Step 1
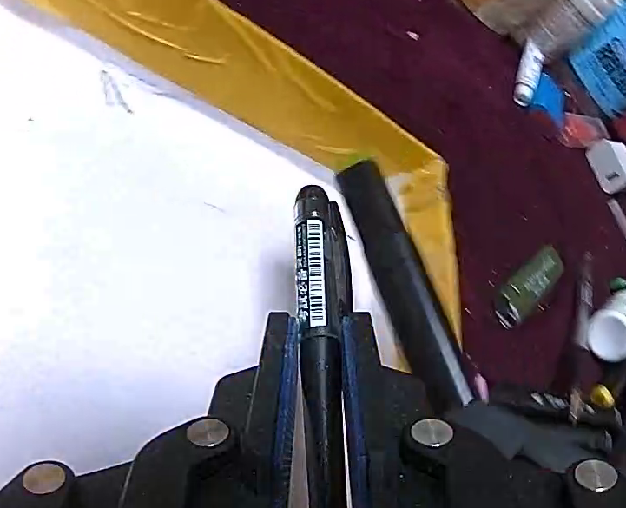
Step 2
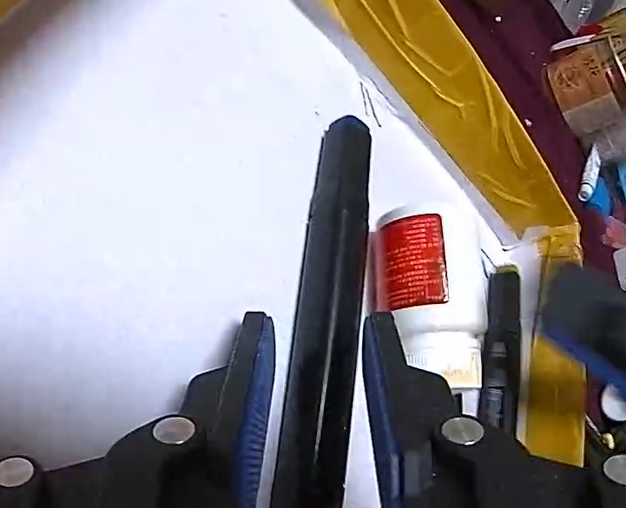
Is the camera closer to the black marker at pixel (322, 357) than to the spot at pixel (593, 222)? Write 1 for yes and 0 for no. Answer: 1
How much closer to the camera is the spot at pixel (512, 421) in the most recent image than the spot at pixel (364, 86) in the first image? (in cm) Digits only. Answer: 7.0
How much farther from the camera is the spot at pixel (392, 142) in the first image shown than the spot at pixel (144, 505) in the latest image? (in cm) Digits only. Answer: 12.1
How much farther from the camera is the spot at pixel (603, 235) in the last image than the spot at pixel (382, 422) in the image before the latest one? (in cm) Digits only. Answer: 39.9
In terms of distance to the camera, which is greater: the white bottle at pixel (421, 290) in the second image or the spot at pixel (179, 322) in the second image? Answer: white bottle at pixel (421, 290) in the second image
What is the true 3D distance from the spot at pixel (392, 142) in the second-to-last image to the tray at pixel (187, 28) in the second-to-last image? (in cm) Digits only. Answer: 8.1
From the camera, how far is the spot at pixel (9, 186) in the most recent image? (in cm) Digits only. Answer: 9.2
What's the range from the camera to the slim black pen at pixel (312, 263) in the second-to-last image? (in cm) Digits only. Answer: 13.7
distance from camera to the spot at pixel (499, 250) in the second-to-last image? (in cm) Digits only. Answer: 28.7
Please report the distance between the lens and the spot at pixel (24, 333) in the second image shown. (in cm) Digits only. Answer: 8.9
